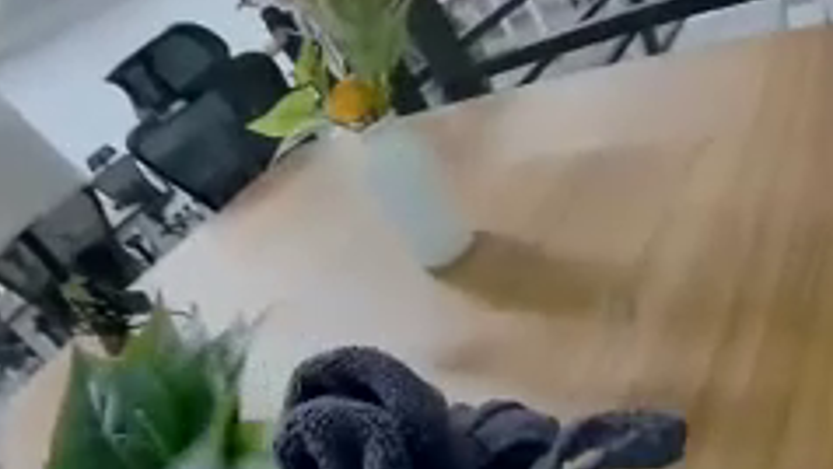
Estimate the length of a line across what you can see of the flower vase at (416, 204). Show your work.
Actual size ≈ 12.1 cm
Edges: (372, 126), (450, 263)
Size in pixels = √((450 - 372)² + (263 - 126)²) = 158 px
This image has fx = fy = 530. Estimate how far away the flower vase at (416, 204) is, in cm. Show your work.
Depth = focal length · actual size / size in pixels = 530 · 12.1 / 158 = 40.6 cm
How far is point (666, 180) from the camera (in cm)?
36.0
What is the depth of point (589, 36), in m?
0.690
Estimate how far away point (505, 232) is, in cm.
41.7
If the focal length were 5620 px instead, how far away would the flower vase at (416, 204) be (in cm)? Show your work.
Depth = focal length · actual size / size in pixels = 5620 · 12.1 / 158 = 430.4 cm
